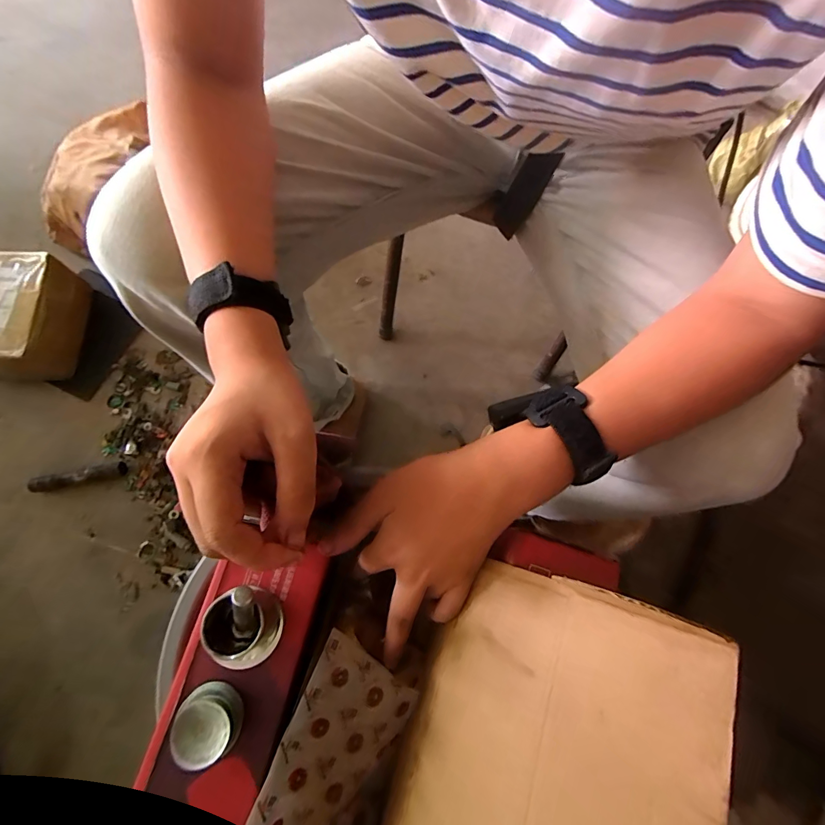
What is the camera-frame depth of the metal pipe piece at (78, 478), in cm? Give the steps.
Opposite edges: (27, 487), (128, 467)
True size parallel to the image plane ~ 18.2 cm
Apparent size = sqrt((128 - 27)**2 + (487 - 467)**2) = 103 px
Focal length ~ 400 px
Depth = focal length * true size / apparent size = 400 * 18.2 / 103 = 70.7 cm
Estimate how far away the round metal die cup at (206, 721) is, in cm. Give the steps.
Opposite edges: (205, 682), (204, 770)
True size parallel to the image plane ~ 5.1 cm
Apparent size = sqrt((205 - 204)**2 + (770 - 682)**2) = 88 px
Depth = focal length * true size / apparent size = 400 * 5.1 / 88 = 23.2 cm
